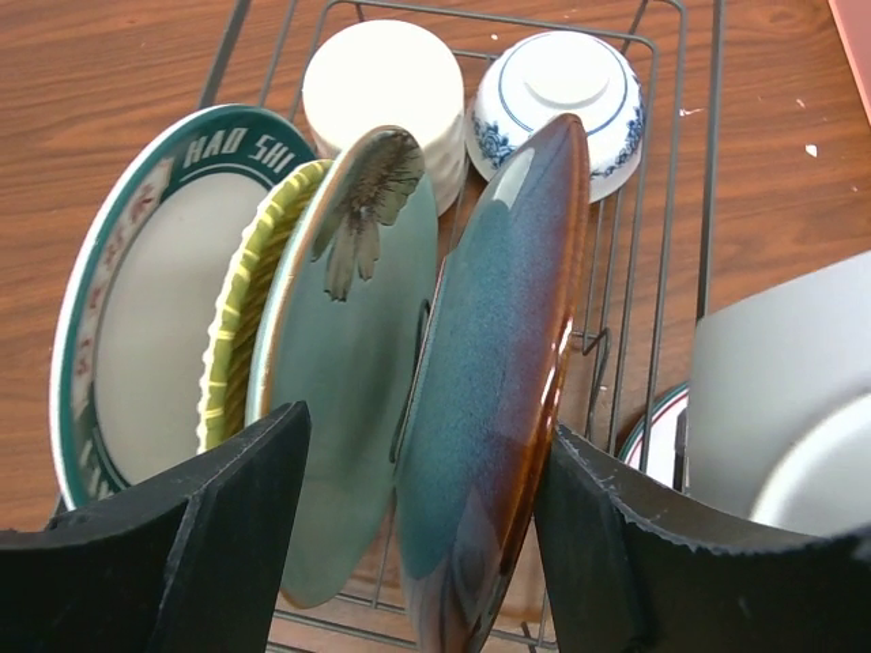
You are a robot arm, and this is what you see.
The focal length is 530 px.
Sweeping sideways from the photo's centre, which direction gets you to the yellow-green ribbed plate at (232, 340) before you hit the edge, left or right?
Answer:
Left.
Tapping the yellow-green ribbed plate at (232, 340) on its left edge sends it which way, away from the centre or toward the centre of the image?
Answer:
Toward the centre.
